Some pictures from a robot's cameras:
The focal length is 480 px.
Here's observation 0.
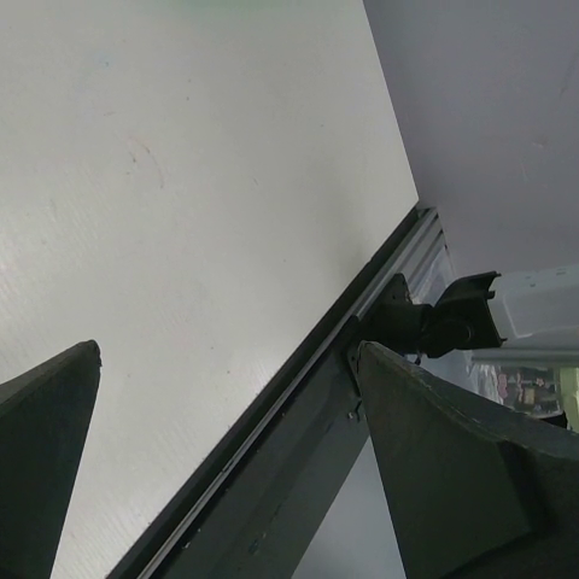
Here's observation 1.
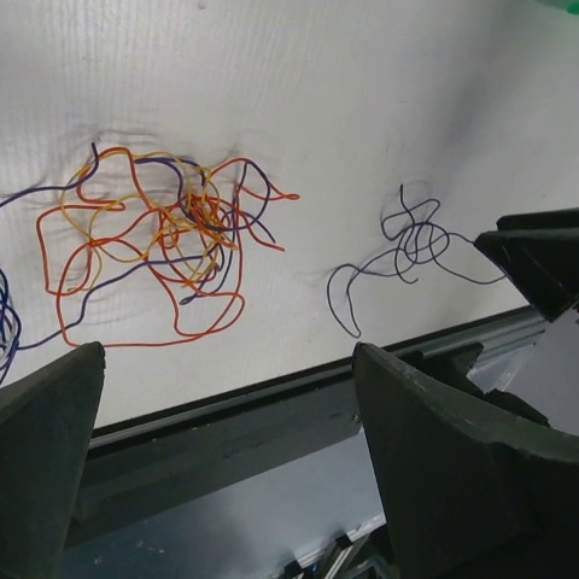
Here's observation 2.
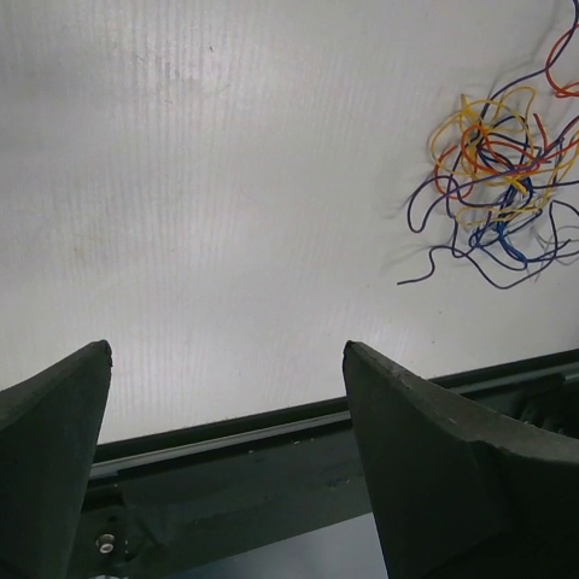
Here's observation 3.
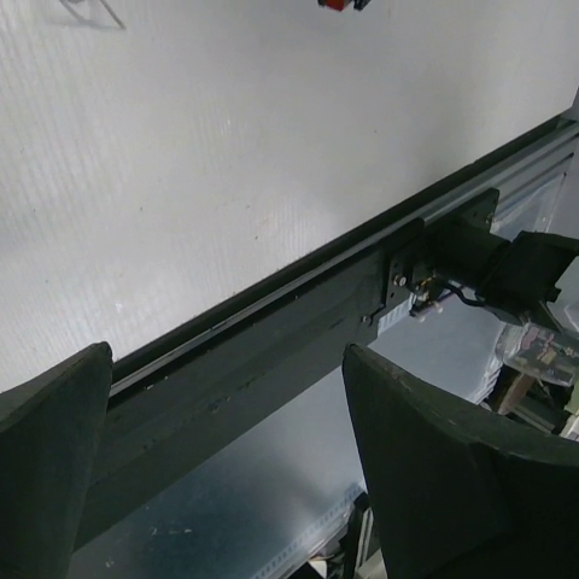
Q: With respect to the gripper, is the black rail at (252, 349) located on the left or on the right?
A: right
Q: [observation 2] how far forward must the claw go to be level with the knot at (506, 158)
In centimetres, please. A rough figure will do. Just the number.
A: 18
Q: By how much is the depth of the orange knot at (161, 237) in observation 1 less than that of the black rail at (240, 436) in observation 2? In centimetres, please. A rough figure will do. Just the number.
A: 5
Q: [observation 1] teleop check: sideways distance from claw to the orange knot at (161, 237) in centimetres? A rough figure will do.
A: left 4
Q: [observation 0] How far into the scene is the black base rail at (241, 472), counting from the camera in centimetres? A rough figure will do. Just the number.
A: 41
